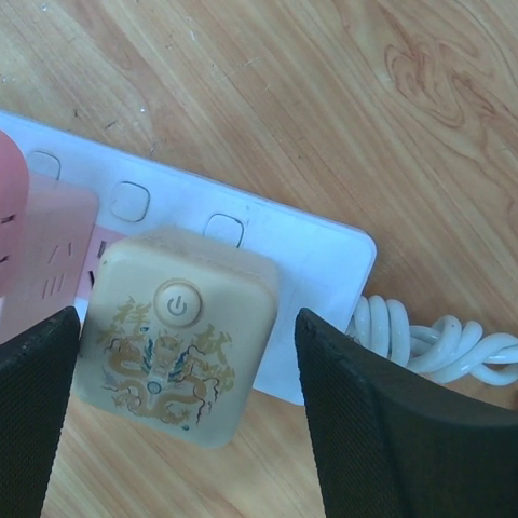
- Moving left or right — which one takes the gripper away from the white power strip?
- Right.
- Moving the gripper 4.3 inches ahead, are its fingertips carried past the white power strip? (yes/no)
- Yes.
